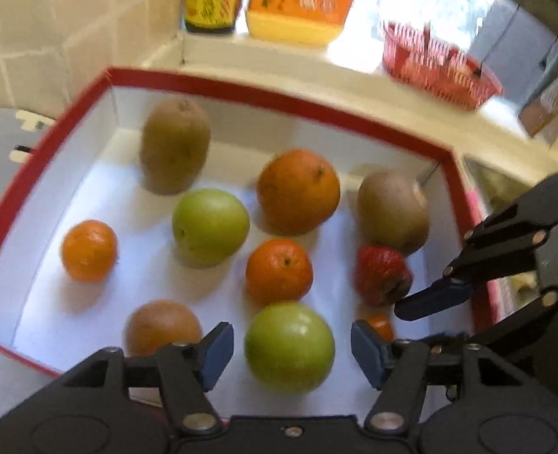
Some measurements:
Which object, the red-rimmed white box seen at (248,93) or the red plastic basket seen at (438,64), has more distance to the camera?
The red plastic basket is deeper.
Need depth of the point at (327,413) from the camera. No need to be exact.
Roughly 17 cm.
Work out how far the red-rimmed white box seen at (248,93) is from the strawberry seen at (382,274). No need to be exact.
That's roughly 16 cm.
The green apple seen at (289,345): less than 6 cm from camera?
Nope
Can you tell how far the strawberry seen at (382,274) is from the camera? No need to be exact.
About 20 cm from the camera.
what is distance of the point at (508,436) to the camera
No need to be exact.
It's roughly 4 cm from the lens.
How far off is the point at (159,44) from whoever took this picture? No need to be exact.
The camera is 35 cm from the point at (159,44).
